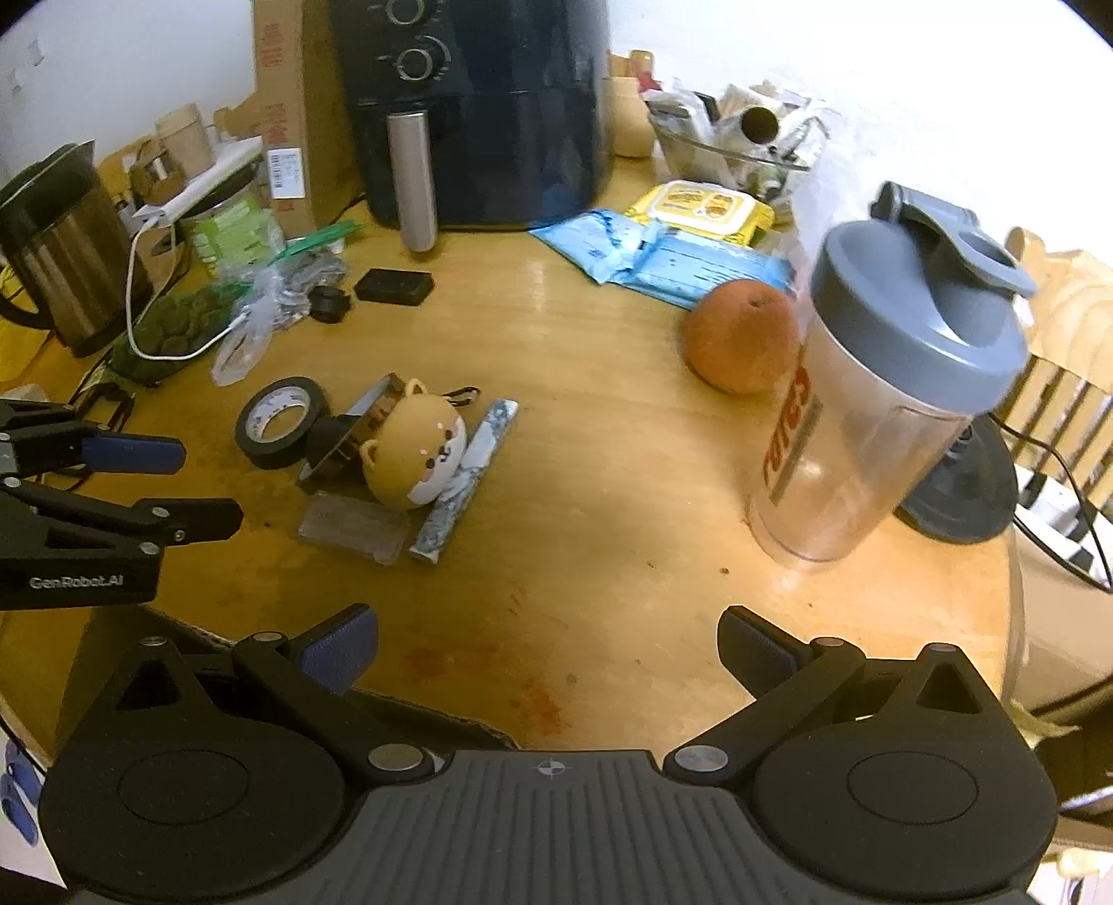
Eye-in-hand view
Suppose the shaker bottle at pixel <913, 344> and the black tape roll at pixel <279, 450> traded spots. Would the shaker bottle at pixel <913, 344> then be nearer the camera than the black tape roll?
No
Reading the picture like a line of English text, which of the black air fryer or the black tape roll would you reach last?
The black air fryer
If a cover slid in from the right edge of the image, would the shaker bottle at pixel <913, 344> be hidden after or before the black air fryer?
Before
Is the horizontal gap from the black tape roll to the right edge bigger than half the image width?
Yes
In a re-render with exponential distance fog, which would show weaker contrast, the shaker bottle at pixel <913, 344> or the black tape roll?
The black tape roll
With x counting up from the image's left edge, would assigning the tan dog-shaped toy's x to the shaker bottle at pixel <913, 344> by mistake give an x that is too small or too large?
Too small
